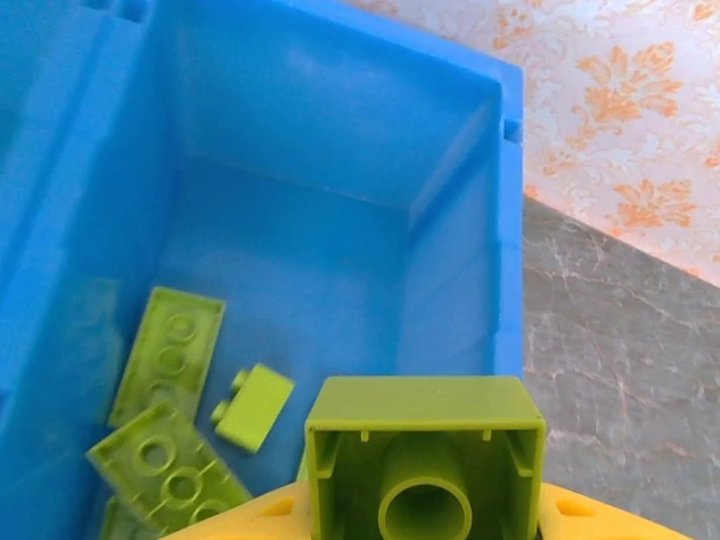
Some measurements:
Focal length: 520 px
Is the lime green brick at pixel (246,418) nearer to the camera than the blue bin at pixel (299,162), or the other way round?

the lime green brick

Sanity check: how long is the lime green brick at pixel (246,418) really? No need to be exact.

0.03 meters

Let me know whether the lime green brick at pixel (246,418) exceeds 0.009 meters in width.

yes

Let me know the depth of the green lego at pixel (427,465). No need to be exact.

0.07 meters

